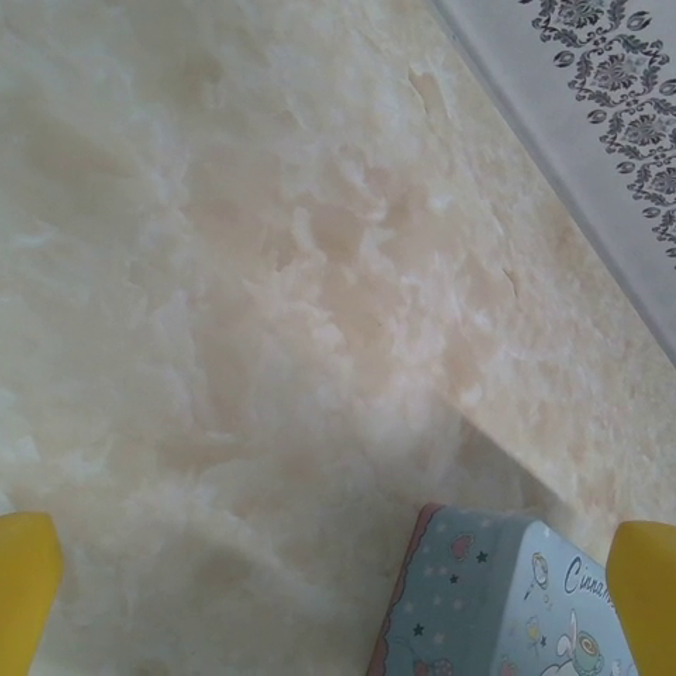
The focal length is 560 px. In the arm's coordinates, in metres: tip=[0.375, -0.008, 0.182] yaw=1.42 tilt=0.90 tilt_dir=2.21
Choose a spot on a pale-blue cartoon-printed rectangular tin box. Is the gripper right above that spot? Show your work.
Pale-blue cartoon-printed rectangular tin box: pixel (497, 597)
Where the gripper would land: (54, 470)
Offset right in the image ~ 0.195 m
Offset up in the image ~ -0.070 m
Image right, in the arm's axes = (cos(yaw), sin(yaw)) = (cos(1.42), sin(1.42)) = (0.150, 0.989)
Image up, in the arm's axes = (-sin(yaw), cos(yaw)) = (-0.989, 0.150)
Move = offset right * image right + offset up * image up = 0.195 * (0.150, 0.989) + (-0.070) * (-0.989, 0.150) = (0.098, 0.182) m
New position = tip + move = (0.375, -0.008) + (0.098, 0.182) = (0.473, 0.174) m
Distance to move = sqrt(0.098**2 + 0.182**2) = 0.207 m
Lined up (within 0.02 m)? 0.207 >= 0.02, so no
